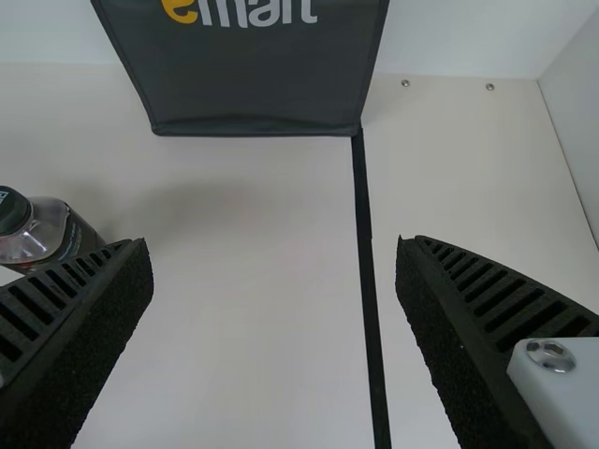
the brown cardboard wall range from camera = brown cardboard wall not found
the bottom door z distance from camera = not in this picture
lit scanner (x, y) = not in the image
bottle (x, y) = (x=42, y=235)
